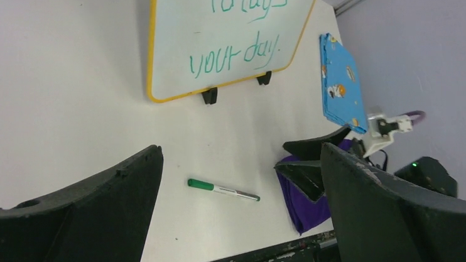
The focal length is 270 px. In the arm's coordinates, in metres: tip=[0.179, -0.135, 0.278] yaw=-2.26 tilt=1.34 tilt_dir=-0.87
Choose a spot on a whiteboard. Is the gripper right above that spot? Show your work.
Whiteboard: at (225, 28)
Where the gripper would land: (112, 197)
Offset right in the image ≈ 0.090 m
Offset up in the image ≈ 0.240 m
Image right, in the arm's axes = (cos(yaw), sin(yaw)) = (cos(-2.26), sin(-2.26)) = (-0.636, -0.772)
Image up, in the arm's axes = (-sin(yaw), cos(yaw)) = (0.772, -0.636)
Move = offset right × image right + offset up × image up = 0.090 × (-0.636, -0.772) + 0.240 × (0.772, -0.636) = (0.128, -0.222) m
Goal = tip + move = (0.179, -0.135) + (0.128, -0.222) = (0.307, -0.357) m
Length of the move = √(0.128² + (-0.222)²) = 0.256 m
Lined up (within 0.02 m)? 0.256 ≥ 0.02, so no
